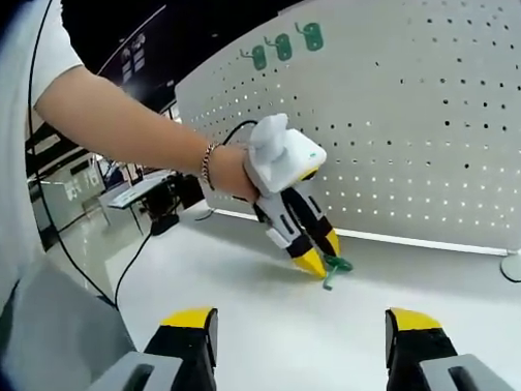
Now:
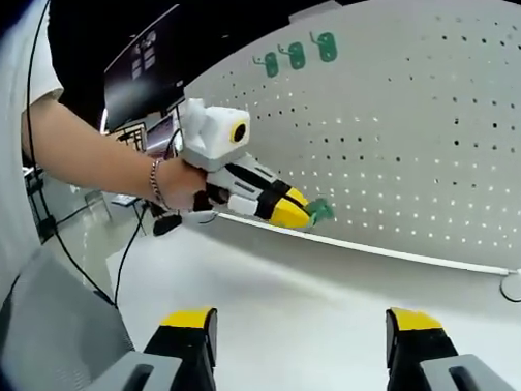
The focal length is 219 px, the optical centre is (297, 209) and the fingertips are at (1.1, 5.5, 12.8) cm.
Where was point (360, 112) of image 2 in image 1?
[348, 98]
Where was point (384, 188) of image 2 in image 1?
[376, 173]
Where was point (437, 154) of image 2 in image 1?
[428, 136]
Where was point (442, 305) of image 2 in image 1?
[443, 289]
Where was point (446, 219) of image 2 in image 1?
[441, 201]
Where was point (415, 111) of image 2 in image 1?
[403, 94]
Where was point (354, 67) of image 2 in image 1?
[340, 55]
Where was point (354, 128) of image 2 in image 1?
[343, 115]
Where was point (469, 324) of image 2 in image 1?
[470, 306]
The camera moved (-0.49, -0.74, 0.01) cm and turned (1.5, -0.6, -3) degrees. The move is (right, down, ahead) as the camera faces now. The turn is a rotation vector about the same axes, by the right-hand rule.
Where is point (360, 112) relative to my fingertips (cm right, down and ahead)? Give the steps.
Match in image 1: (348, 98)
Lens distortion: too large to triangulate
Estimated depth ≈ 25.8 cm
Right of the camera ≈ 8.2 cm
Down from the camera ≈ -12.6 cm
From the fingertips = (right, down, depth) - fingertips = (8.2, -12.6, 25.8) - (1.1, 5.5, 12.8) = (7.1, -18.1, 13.0) cm
If I closed now, would that point be between the fingertips? no
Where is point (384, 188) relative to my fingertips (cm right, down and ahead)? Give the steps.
Match in image 1: (376, 173)
Lens distortion: small
With the camera's turn undone = (376, 173) rotated by (-1.5, 0.6, 3) degrees = (380, 183)
Shift in y = 183 - 188 = -5 px, too small to triangulate
Estimated depth ≈ 28.5 cm
Right of the camera ≈ 11.9 cm
Down from the camera ≈ -2.8 cm
From the fingertips = (right, down, depth) - fingertips = (11.9, -2.8, 28.5) - (1.1, 5.5, 12.8) = (10.8, -8.3, 15.7) cm
If I closed now, would that point be between the fingertips? no
